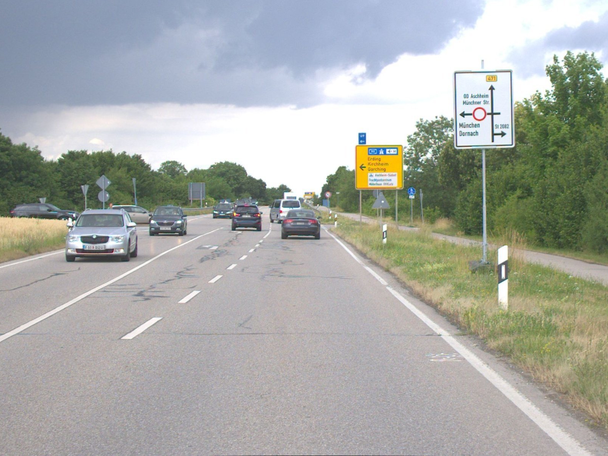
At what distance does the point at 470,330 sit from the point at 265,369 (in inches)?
186

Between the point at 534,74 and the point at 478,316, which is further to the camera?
the point at 534,74

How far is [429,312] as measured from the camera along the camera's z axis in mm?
19300

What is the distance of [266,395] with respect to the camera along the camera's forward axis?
34.7 ft

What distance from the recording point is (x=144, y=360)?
42.1 ft

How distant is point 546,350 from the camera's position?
40.6 feet

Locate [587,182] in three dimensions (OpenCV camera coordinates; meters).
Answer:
(10.18, -1.63, 46.64)

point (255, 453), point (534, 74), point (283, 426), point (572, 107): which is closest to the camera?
point (255, 453)

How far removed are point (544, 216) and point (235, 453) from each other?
4486cm

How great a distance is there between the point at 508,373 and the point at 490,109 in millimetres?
15405

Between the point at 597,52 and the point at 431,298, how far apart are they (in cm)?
3577

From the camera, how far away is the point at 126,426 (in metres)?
9.02

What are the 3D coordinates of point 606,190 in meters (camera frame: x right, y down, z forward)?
(10.26, -1.26, 44.16)

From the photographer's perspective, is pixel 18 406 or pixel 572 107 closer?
pixel 18 406

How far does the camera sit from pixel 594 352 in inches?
475

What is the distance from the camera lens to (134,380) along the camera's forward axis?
1137 cm

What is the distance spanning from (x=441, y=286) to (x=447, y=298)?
7.20 feet

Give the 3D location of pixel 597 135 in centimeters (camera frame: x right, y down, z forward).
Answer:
(1101, -344, 4876)

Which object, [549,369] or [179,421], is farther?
[549,369]

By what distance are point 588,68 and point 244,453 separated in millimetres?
49516

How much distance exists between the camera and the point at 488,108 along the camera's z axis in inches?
1056

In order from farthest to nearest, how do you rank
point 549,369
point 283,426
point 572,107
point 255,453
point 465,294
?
point 572,107 → point 465,294 → point 549,369 → point 283,426 → point 255,453

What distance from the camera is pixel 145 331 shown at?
1563 centimetres
